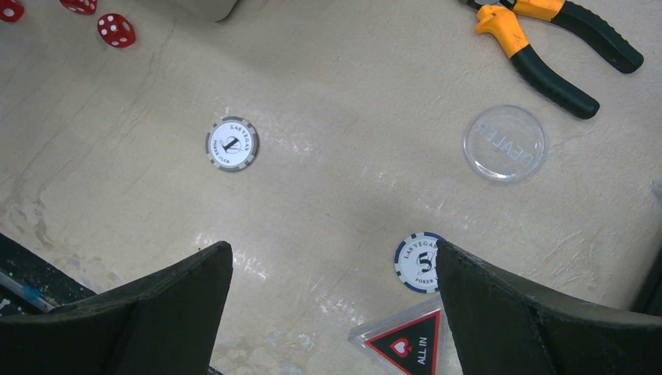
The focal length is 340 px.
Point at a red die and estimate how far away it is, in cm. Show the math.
Position in the image: (113, 25)
Opposite edges: (105, 41), (126, 19)
Span in pixels = √((126 - 105)² + (41 - 19)²) = 30 px
Physical span ≈ 2.3 cm
Depth = focal length × physical span / span in pixels = 340 × 2.3 / 30 = 26.1 cm
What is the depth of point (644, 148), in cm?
20.9
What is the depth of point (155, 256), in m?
0.253
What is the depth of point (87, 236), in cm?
26.2
